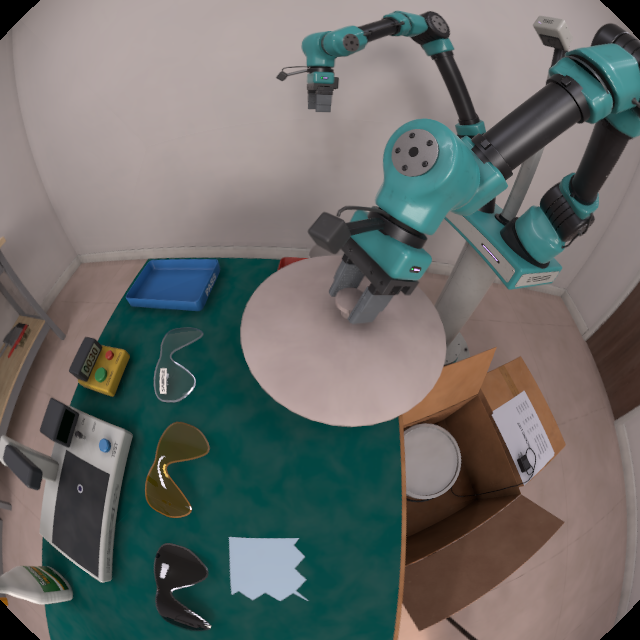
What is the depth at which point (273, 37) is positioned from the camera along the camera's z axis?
647 mm

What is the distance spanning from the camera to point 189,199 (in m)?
1.378

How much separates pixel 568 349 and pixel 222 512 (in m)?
2.386

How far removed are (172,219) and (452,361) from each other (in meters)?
1.940

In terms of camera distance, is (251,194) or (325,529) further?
(251,194)

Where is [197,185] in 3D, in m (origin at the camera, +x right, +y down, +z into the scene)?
(-0.755, -0.829, 1.304)

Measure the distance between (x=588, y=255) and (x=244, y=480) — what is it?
2.837 meters

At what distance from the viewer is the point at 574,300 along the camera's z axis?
156.2 cm

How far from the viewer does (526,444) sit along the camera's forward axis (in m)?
0.618

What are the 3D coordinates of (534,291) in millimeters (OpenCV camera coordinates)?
(1944, -258, 1740)

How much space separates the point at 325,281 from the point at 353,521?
1.134 feet

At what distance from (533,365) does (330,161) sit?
5.867 feet

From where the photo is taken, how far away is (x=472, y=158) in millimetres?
178

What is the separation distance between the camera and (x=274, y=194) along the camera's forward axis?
1372mm

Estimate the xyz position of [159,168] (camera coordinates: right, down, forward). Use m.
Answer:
(-1.001, -0.945, 1.181)

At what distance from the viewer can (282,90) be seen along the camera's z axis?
0.886m

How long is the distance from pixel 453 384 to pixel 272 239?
1.407 meters

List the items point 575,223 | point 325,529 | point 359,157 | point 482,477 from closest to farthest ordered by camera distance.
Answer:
point 325,529, point 575,223, point 482,477, point 359,157

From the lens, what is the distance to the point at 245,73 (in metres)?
0.798

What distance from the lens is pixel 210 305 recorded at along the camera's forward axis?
1.583ft

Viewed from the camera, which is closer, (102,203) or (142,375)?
(142,375)

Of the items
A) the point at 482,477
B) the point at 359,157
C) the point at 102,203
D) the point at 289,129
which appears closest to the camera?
the point at 482,477

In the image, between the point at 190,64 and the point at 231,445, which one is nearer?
the point at 231,445
